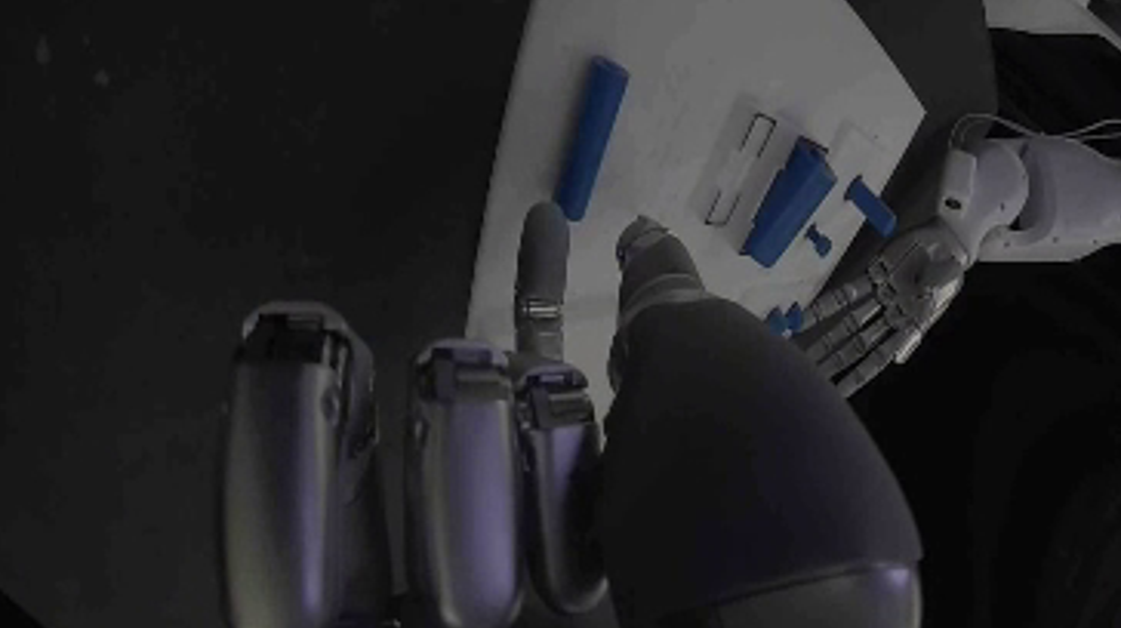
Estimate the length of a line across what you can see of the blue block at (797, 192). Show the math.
Physical span: about 6.7 cm
Endpoints: (757, 263), (821, 151)
Apparent span = sqrt((821 - 757)^2 + (263 - 151)^2) = 129 px
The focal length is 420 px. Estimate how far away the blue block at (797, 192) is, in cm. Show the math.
Distance = focal length * physical span / apparent span = 420 * 6.7 / 129 = 21.8 cm
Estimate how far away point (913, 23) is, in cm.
24.4
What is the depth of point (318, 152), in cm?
11.1
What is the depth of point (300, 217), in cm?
11.9
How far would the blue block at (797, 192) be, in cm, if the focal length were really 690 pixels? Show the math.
Distance = focal length * physical span / apparent span = 690 * 6.7 / 129 = 35.8 cm
